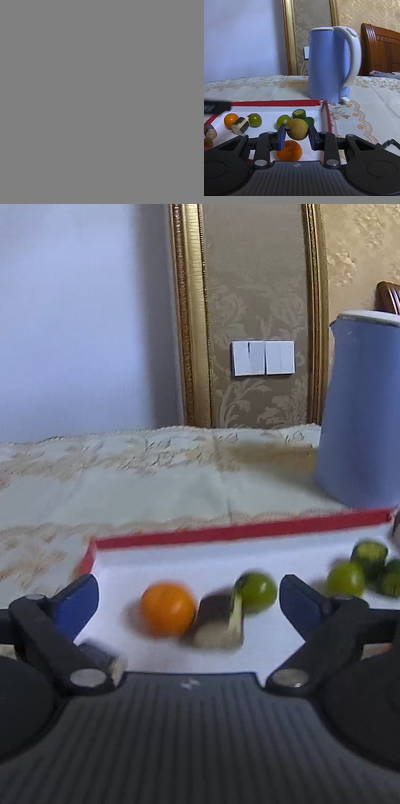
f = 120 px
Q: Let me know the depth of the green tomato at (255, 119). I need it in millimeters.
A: 276 millimeters
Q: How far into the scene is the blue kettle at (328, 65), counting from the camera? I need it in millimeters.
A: 334 millimeters
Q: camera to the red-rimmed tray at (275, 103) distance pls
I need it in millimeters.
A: 340 millimeters
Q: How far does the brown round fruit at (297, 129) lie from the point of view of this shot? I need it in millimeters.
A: 131 millimeters
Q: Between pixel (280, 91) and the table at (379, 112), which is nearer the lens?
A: the table at (379, 112)
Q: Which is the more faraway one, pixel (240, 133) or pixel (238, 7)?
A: pixel (238, 7)
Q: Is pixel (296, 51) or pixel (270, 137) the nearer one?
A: pixel (270, 137)
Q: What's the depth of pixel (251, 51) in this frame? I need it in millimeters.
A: 903 millimeters
